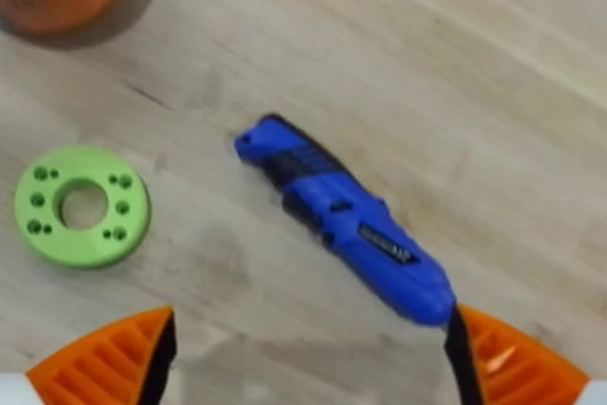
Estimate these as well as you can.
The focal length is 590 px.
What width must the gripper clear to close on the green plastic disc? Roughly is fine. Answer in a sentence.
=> A grasp on the green plastic disc requires a jaw opening of about 90 mm.
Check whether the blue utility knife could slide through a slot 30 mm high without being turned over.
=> no
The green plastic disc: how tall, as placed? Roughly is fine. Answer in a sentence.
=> The green plastic disc stands 20 mm high.
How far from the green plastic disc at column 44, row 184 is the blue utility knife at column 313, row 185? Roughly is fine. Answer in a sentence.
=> The direct distance between the blue utility knife at column 313, row 185 and the green plastic disc at column 44, row 184 works out to 189 mm.
